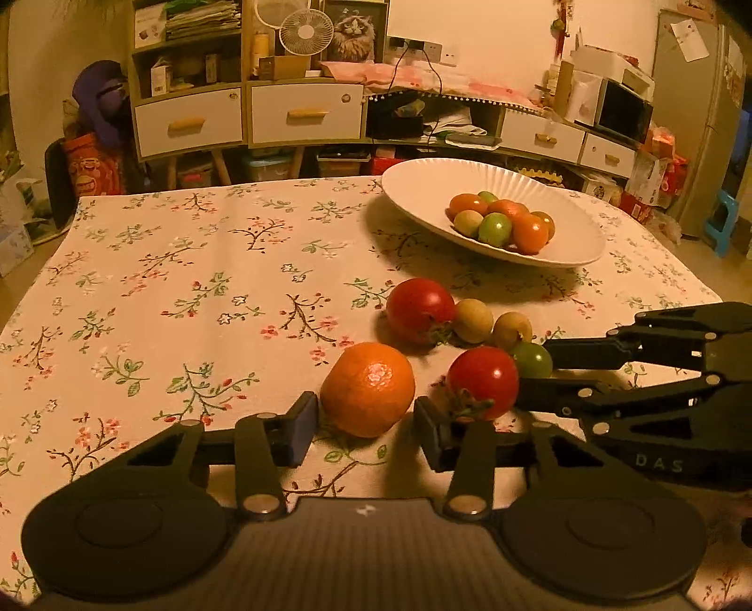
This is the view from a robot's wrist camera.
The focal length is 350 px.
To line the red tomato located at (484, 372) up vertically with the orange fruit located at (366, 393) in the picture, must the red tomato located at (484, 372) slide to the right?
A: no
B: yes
A
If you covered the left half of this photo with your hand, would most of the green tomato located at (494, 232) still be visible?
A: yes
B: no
A
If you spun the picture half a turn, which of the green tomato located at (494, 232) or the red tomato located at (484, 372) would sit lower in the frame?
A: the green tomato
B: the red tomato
A
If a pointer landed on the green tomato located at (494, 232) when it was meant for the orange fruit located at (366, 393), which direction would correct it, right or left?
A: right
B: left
B
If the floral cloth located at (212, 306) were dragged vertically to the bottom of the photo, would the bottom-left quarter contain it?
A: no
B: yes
B
